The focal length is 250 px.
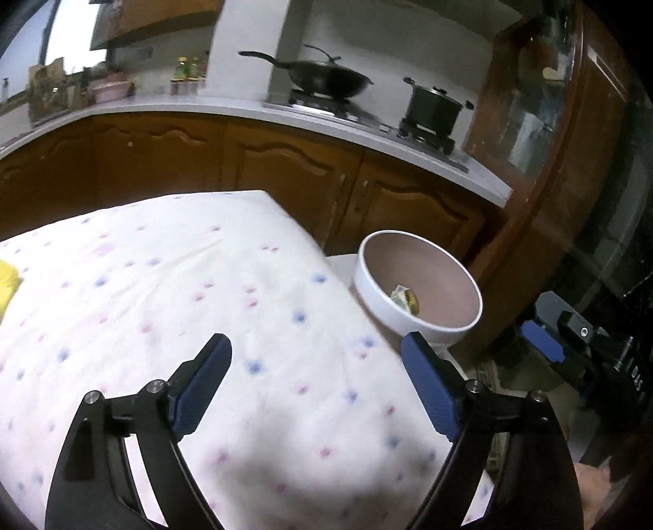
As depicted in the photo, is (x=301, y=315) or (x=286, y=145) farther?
(x=286, y=145)

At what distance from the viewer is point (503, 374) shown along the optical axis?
0.994 m

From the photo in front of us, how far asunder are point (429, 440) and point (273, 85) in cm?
117.7

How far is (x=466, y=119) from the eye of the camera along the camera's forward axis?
0.908 m

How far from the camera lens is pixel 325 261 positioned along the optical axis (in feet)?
1.085

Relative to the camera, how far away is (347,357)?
228 millimetres

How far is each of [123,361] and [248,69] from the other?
111.8 cm

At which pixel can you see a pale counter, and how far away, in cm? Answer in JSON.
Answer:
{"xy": [285, 118], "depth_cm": 63.0}

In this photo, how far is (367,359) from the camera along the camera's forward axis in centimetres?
23.0

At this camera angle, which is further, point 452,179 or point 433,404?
point 452,179

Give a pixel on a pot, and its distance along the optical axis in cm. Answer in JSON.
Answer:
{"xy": [435, 106], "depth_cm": 69.3}

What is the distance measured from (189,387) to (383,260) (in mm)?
384

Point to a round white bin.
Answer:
(416,315)

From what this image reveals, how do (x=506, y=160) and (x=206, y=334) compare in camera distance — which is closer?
(x=206, y=334)

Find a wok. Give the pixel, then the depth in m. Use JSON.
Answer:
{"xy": [326, 79], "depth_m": 0.717}

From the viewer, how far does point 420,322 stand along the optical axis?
253mm

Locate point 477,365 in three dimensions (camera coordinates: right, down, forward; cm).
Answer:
(85.4, 51.4, 104.9)

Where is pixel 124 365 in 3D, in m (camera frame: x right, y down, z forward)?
(-0.166, 0.086, 0.162)

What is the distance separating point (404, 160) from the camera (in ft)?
2.111

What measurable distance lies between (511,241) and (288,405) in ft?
2.451

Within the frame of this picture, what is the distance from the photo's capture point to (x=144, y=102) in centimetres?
70.8

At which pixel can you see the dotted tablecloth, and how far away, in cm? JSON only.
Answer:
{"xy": [171, 285], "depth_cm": 24.2}
